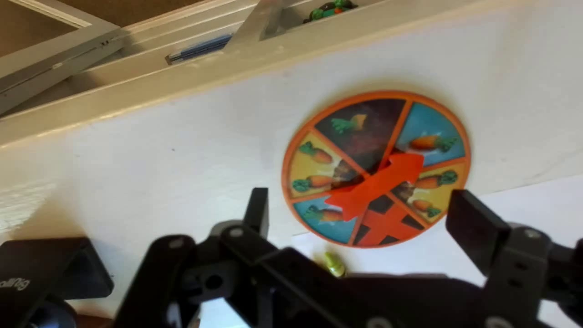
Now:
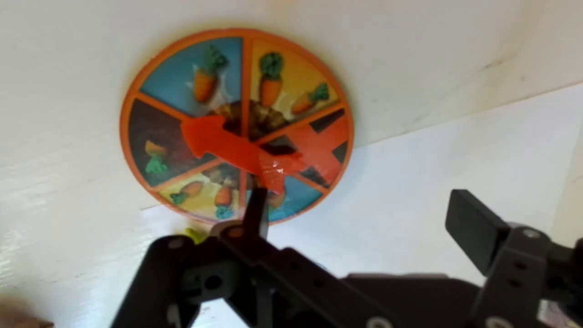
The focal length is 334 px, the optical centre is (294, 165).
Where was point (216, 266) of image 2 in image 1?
on the gripper
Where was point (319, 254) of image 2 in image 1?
hidden
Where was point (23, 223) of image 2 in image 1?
hidden
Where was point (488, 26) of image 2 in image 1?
out of view
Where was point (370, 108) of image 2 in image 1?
[494, 166]
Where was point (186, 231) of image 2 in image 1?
[325, 255]
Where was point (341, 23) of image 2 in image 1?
[483, 104]
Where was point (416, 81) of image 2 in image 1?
[538, 147]
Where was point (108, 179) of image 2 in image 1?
[276, 211]
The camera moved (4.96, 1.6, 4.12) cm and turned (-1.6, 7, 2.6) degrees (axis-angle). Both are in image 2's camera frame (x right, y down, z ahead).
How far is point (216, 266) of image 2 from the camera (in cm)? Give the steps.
In image 1: it moves with the camera, so can't triangulate
Depth by eye ≈ 11.2 cm
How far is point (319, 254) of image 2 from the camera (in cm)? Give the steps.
In image 1: hidden, so can't triangulate
Depth by eye ≈ 19.7 cm
